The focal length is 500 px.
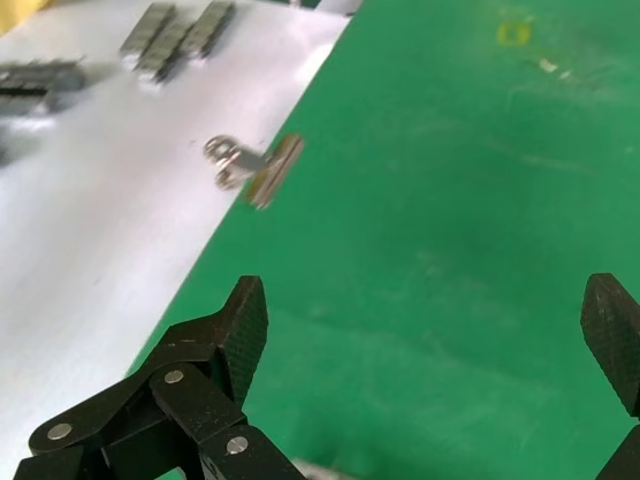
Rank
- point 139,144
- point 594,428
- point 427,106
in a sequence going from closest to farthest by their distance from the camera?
point 594,428 → point 427,106 → point 139,144

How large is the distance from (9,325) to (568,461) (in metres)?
0.445

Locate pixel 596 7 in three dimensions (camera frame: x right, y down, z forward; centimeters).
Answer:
(27.9, -23.6, 47.8)

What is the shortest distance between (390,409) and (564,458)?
0.089 metres

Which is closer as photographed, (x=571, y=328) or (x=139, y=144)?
(x=571, y=328)

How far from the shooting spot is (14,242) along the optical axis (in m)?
0.506

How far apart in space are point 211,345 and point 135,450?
2.8 centimetres

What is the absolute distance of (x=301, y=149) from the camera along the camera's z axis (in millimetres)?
375

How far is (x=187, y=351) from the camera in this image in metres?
0.122

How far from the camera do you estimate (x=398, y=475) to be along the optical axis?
0.235 m

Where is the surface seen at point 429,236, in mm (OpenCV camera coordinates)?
(71, -2, 318)

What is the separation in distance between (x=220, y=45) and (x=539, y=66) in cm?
39.9

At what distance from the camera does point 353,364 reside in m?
0.271

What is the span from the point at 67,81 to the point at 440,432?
22.08 inches

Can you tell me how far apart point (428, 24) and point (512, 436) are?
387 mm

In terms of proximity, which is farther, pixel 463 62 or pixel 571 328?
pixel 463 62

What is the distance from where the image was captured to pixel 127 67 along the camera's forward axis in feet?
2.073

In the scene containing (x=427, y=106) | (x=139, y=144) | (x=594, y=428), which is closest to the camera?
(x=594, y=428)

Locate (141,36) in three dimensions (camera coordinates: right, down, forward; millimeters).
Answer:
(-212, -246, 645)

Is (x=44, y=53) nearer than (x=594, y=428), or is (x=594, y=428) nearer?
(x=594, y=428)

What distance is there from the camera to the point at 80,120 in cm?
58.6

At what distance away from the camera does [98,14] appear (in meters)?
0.697

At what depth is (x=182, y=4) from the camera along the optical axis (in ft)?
2.318
